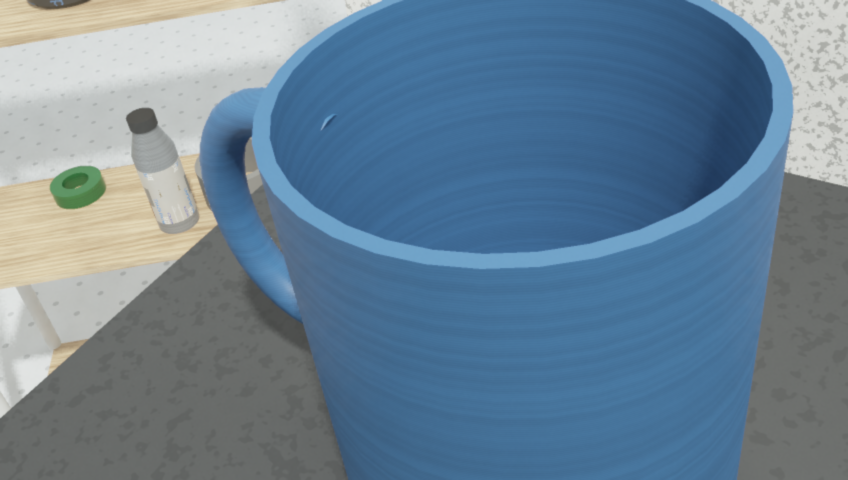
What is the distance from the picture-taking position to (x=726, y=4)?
0.269 metres

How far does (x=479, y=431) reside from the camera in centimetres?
15.3

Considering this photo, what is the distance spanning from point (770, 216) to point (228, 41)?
1967 mm

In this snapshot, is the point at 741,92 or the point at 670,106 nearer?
the point at 741,92

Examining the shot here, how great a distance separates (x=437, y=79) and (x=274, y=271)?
63 mm

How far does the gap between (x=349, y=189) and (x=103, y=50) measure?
78.99 inches

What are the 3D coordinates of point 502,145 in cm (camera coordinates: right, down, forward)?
(1.8, -2.2, 22.0)

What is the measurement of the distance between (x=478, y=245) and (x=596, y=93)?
0.052m

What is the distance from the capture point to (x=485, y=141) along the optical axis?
0.219 meters

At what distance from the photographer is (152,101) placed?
1866 mm

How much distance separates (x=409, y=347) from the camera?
145 millimetres

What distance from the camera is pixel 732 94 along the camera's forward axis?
6.89 inches

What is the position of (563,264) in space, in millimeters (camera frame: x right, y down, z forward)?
(19, 3, 128)

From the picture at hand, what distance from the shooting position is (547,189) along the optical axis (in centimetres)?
22.7

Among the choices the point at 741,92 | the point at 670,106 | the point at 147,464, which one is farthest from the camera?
the point at 147,464

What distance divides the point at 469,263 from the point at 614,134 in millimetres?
91

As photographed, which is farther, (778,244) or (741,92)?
(778,244)

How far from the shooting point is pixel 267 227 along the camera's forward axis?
0.302m

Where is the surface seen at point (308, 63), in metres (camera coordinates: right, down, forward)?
(-0.022, -0.033, 0.180)

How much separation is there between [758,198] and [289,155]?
82 mm

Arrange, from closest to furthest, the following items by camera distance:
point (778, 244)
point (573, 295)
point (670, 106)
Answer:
1. point (573, 295)
2. point (670, 106)
3. point (778, 244)

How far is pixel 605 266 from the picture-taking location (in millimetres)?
129

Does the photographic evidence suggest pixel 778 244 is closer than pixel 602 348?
No
